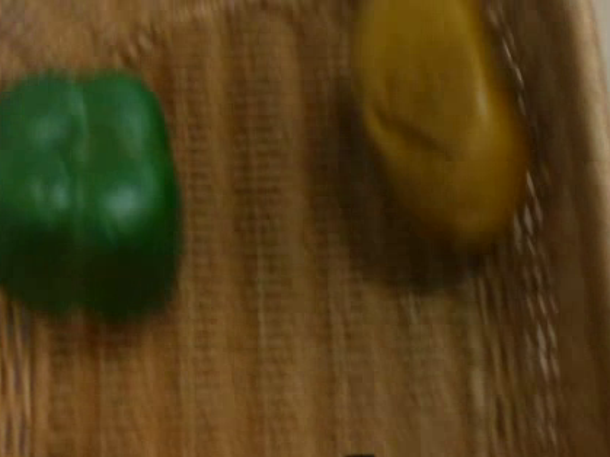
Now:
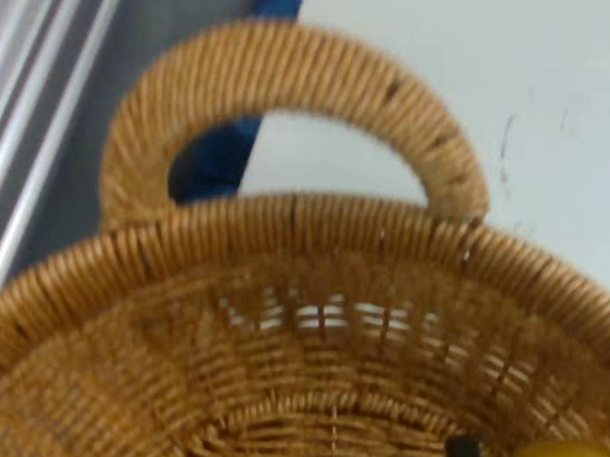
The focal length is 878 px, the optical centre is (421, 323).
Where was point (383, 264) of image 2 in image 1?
out of view
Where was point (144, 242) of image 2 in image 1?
out of view
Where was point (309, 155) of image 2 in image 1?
out of view
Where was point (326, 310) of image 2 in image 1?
out of view
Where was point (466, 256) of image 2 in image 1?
out of view
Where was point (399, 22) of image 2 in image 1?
out of view
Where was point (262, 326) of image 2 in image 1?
out of view
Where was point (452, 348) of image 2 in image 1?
out of view
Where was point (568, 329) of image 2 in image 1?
out of view
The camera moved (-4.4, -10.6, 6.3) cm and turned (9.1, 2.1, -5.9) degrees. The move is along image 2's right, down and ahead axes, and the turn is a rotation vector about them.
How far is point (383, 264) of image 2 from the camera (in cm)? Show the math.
Match in image 1: out of view, so can't triangulate
Depth by eye ≈ 26.5 cm
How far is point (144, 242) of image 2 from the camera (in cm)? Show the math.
Match in image 1: out of view, so can't triangulate
Depth by eye ≈ 25.2 cm
